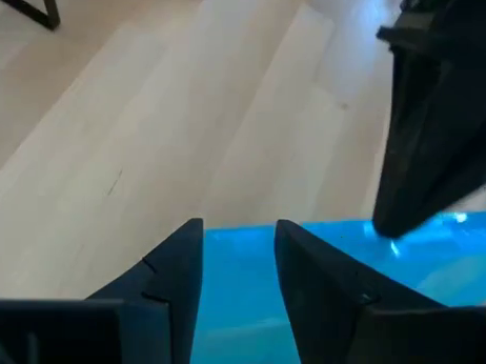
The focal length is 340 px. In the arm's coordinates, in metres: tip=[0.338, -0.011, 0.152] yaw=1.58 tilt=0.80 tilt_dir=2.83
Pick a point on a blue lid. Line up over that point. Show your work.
Blue lid: at (357, 241)
Spot straight below the gripper: (224, 246)
Error right in the image ≈ 0.054 m
Error up in the image ≈ 0.005 m
Image right, in the arm's axes = (cos(yaw), sin(yaw)) = (cos(1.58), sin(1.58)) = (-0.009, 1.000)
Image up, in the arm's axes = (-sin(yaw), cos(yaw)) = (-1.000, -0.009)
Move = error right · image right + error up · image up = 0.054 · (-0.009, 1.000) + 0.005 · (-1.000, -0.009) = (-0.005, 0.054) m
Goal = tip + move = (0.338, -0.011) + (-0.005, 0.054) = (0.333, 0.043) m
Distance to move = √((-0.005)² + 0.054²) = 0.054 m
Lined up already (within 0.02 m)? 0.054 ≥ 0.02, so no
